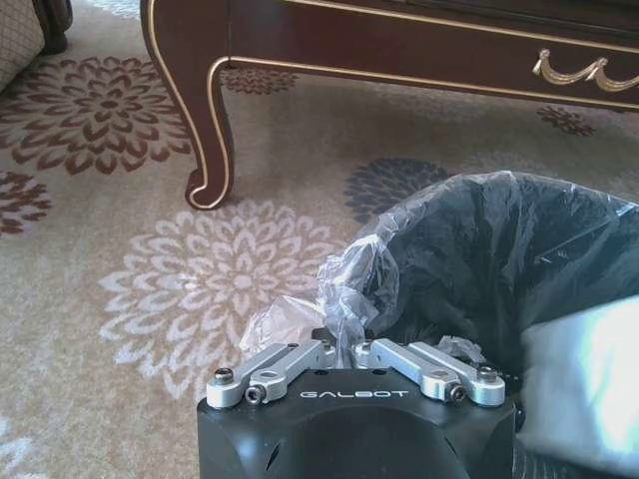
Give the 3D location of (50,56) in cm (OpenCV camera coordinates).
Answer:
(-78.8, -55.0, 113.7)

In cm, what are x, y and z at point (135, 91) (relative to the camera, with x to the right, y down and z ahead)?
(-51.7, -42.8, 108.8)

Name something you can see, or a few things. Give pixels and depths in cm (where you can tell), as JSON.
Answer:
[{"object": "table leg", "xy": [205, 119], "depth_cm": 66.7}, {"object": "ruffled liner", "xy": [348, 285]}]

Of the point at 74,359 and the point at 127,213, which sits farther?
the point at 127,213

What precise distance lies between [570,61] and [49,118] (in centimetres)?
110.8

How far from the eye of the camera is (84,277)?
25.77 inches

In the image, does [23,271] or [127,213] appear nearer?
[23,271]

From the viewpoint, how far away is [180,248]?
73.0cm

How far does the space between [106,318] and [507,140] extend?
1.210 m

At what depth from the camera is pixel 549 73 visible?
2.179 ft

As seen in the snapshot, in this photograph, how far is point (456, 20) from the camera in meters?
0.586

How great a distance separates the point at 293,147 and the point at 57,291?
2.035ft

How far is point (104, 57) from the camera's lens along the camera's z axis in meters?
1.187

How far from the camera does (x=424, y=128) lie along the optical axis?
120.9 cm

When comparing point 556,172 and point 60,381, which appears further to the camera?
point 556,172

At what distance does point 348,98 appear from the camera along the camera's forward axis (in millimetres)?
1269

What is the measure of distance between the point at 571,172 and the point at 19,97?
1523 mm

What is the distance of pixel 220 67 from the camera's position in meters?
0.604
